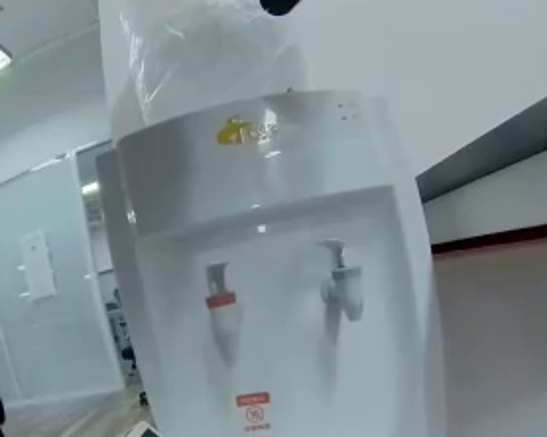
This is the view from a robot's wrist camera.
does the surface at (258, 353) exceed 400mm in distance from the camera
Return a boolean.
false
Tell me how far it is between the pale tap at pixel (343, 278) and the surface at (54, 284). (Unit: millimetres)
My estimate is 2949mm.
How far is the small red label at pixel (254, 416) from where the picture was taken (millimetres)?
Somewhere near 253mm.
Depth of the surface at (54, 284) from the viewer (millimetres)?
The camera is 2284mm from the surface at (54, 284).
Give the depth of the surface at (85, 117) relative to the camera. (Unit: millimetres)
Close to 2559mm.
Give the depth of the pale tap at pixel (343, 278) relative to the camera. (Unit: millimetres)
Estimated at 233mm.
